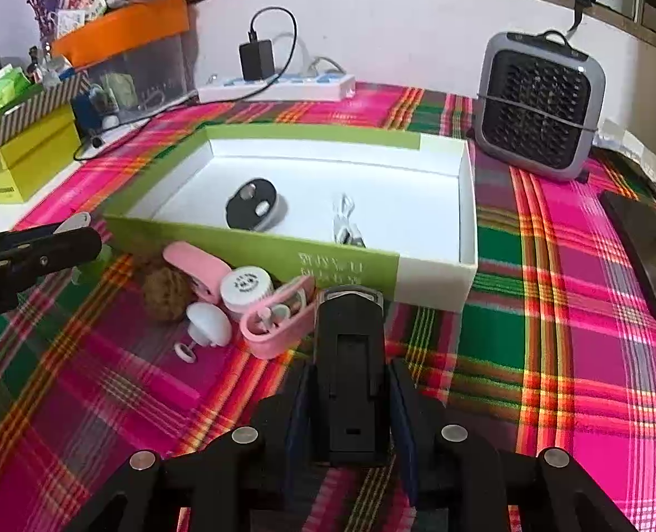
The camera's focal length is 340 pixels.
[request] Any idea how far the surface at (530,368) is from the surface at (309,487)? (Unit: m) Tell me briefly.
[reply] Roughly 0.119 meters in a straight line.
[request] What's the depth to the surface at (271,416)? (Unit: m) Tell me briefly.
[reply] The depth is 0.086 meters.
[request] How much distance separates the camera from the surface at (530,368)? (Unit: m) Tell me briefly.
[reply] Close to 0.144 meters.
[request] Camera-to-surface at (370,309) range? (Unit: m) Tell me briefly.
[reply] About 0.125 meters from the camera.
